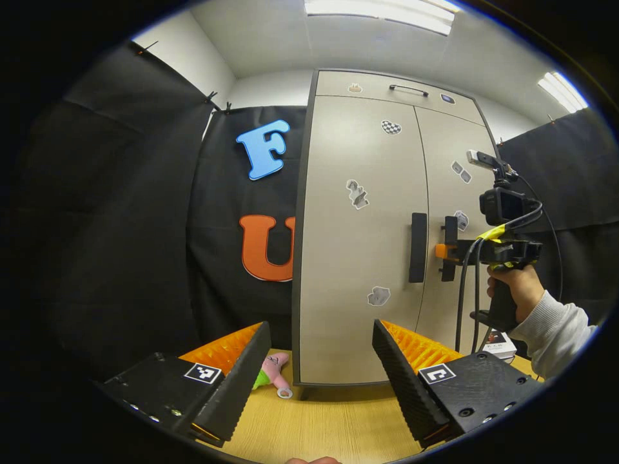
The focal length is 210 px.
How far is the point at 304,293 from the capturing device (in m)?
0.377

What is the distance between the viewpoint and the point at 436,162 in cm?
34.8

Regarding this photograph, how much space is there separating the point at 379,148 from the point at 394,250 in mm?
234

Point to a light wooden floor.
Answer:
[316,426]

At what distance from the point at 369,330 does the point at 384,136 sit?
1.508 feet

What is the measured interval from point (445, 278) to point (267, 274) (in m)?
0.672

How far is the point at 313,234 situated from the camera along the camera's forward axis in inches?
14.84

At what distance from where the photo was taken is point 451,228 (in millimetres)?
308

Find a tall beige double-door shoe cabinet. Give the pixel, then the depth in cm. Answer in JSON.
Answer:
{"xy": [362, 244], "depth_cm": 36.9}

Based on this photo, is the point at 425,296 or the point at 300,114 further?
the point at 300,114

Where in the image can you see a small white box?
[498, 342]

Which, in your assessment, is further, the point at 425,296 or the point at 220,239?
the point at 220,239

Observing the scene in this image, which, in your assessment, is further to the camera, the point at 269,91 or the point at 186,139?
the point at 269,91

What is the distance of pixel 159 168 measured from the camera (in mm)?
576

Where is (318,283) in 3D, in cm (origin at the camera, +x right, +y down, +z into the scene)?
(1.5, 11.0, 37.5)

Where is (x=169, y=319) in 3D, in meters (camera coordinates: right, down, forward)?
(-0.561, 0.383, 0.602)

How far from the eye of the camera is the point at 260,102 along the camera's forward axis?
88.9 centimetres

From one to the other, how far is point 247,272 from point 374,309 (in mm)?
607

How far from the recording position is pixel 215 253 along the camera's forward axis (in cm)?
82.7

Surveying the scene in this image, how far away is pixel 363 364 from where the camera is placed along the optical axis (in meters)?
0.360
